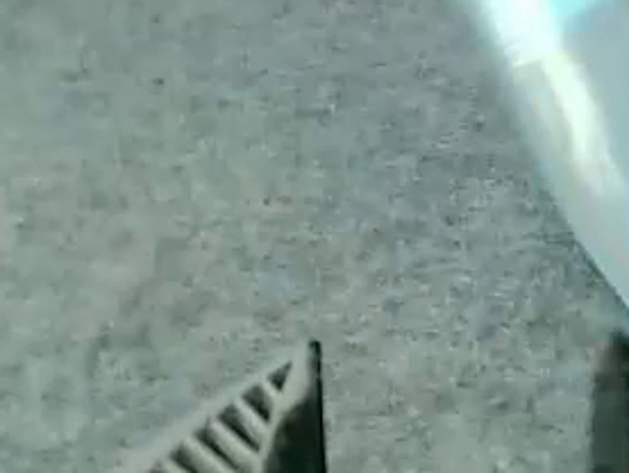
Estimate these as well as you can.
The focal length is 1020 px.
Operator: As seen in the photo, which lies farther from the camera: the spot at pixel (489,401) or the spot at pixel (107,299)?
Robot: The spot at pixel (107,299)
Operator: What depth does the camera see the spot at pixel (239,10) at? A rough figure will do. Don't use digits.
Robot: Forty-three centimetres
Operator: For this photo, is the spot at pixel (196,19) or the spot at pixel (314,160) closer to the camera?
Robot: The spot at pixel (314,160)
